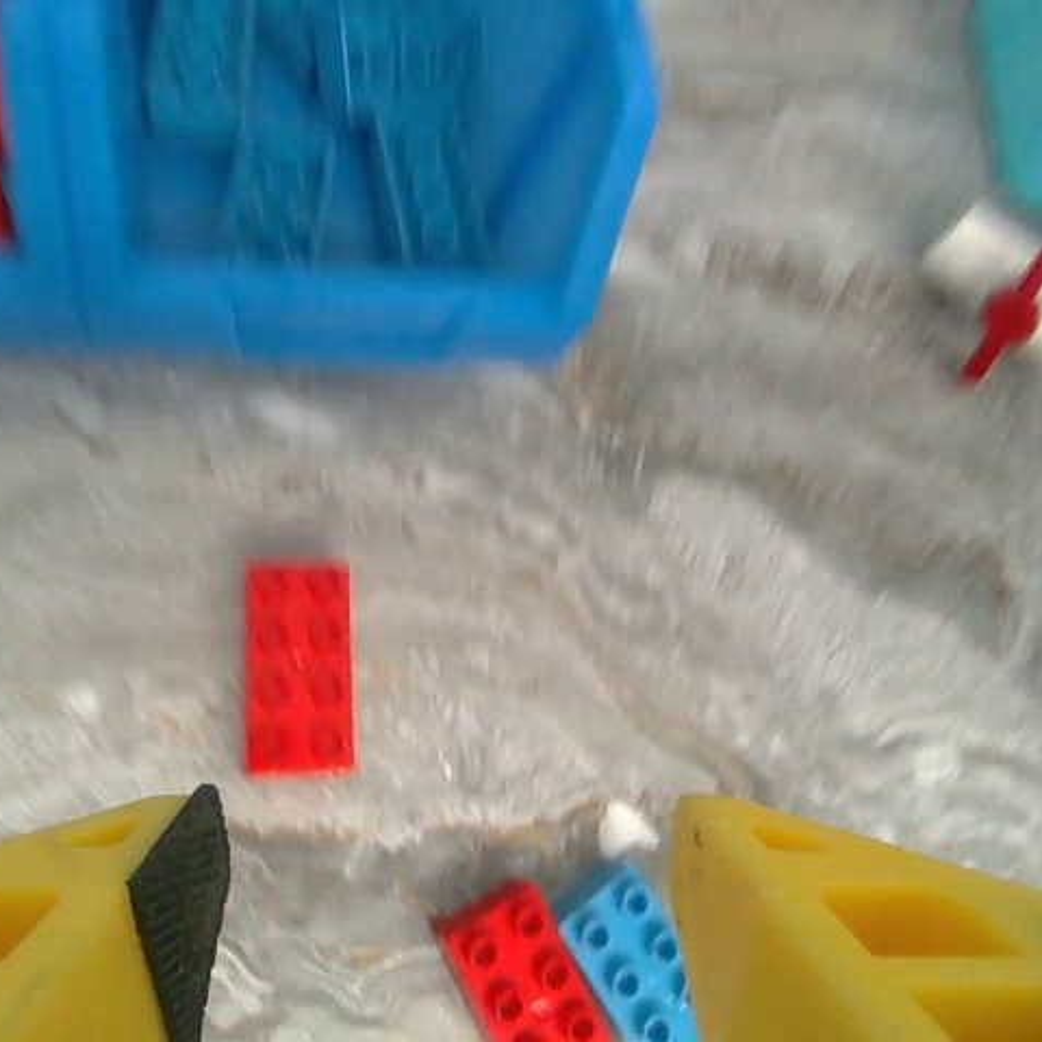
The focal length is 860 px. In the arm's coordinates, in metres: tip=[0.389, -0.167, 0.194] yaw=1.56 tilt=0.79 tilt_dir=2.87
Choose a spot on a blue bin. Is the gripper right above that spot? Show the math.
Blue bin: at (181, 272)
Spot straight below the gripper: (294, 814)
Gap right in the picture: about -0.045 m
Gap up in the picture: about 0.145 m
Picture right, in the arm's axes = (cos(yaw), sin(yaw)) = (cos(1.56), sin(1.56)) = (0.011, 1.000)
Picture up, in the arm's axes = (-sin(yaw), cos(yaw)) = (-1.000, 0.011)
Move = gap right * picture right + gap up * picture up = -0.045 * (0.011, 1.000) + 0.145 * (-1.000, 0.011) = (-0.145, -0.043) m
Target = tip + move = (0.389, -0.167) + (-0.145, -0.043) = (0.244, -0.210) m
Distance to move = sqrt((-0.145)^2 + (-0.043)^2) = 0.151 m
Lined up (within 0.02 m)? 0.151 >= 0.02, so no
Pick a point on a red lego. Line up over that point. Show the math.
Red lego: at (296, 598)
Spot straight below the gripper: (294, 814)
Gap right in the picture: about -0.005 m
Gap up in the picture: about 0.063 m
Picture right, in the arm's axes = (cos(yaw), sin(yaw)) = (cos(1.56), sin(1.56)) = (0.011, 1.000)
Picture up, in the arm's axes = (-sin(yaw), cos(yaw)) = (-1.000, 0.011)
Move = gap right * picture right + gap up * picture up = -0.005 * (0.011, 1.000) + 0.063 * (-1.000, 0.011) = (-0.063, -0.004) m
Target = tip + move = (0.389, -0.167) + (-0.063, -0.004) = (0.326, -0.171) m
Distance to move = sqrt((-0.063)^2 + (-0.004)^2) = 0.063 m
Lined up before moving (within 0.02 m)? 0.063 >= 0.02, so no
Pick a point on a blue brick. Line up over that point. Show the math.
Blue brick: at (198, 64)
Spot straight below the gripper: (294, 814)
Gap right in the picture: about -0.049 m
Gap up in the picture: about 0.247 m
Picture right, in the arm's axes = (cos(yaw), sin(yaw)) = (cos(1.56), sin(1.56)) = (0.011, 1.000)
Picture up, in the arm's axes = (-sin(yaw), cos(yaw)) = (-1.000, 0.011)
Move = gap right * picture right + gap up * picture up = -0.049 * (0.011, 1.000) + 0.247 * (-1.000, 0.011) = (-0.248, -0.046) m
Target = tip + move = (0.389, -0.167) + (-0.248, -0.046) = (0.141, -0.213) m
Distance to move = sqrt((-0.248)^2 + (-0.046)^2) = 0.252 m
Lined up before moving (within 0.02 m)? 0.252 >= 0.02, so no
